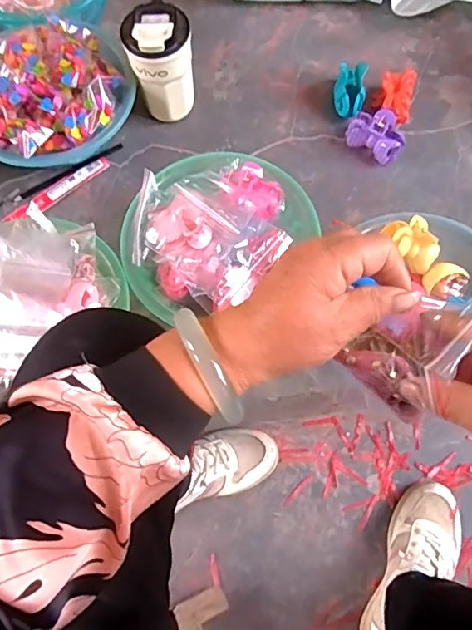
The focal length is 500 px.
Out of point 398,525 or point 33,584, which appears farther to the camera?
point 398,525

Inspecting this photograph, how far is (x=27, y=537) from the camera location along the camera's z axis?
0.26m

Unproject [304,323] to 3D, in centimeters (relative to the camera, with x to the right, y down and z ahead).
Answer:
(3.7, 0.5, 26.6)

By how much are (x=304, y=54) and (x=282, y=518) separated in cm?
71.6

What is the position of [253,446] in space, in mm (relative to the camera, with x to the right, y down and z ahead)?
(25, 193, 724)

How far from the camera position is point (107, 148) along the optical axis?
0.72m

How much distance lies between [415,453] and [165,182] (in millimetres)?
546

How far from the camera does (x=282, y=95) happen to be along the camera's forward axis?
760 mm

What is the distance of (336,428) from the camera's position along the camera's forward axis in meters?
0.78

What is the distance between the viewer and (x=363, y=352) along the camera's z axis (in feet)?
1.02

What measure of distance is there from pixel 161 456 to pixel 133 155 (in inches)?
22.43

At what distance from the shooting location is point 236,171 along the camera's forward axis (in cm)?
61.9

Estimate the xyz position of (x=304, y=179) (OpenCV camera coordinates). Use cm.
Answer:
(9.7, -19.2, 71.2)

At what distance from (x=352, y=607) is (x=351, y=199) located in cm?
57.5

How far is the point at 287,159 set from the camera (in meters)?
0.72

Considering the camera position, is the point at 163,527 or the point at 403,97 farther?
the point at 403,97

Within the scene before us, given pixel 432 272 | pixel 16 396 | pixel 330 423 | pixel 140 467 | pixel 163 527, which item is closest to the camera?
pixel 140 467

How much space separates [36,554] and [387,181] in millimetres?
641

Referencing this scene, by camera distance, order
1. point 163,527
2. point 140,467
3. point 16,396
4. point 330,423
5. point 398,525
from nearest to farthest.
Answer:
point 140,467 < point 16,396 < point 163,527 < point 398,525 < point 330,423

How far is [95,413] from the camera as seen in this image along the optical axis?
0.822ft

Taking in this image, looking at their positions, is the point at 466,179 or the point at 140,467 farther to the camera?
the point at 466,179

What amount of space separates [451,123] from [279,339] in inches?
24.85

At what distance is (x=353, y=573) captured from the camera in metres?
0.71
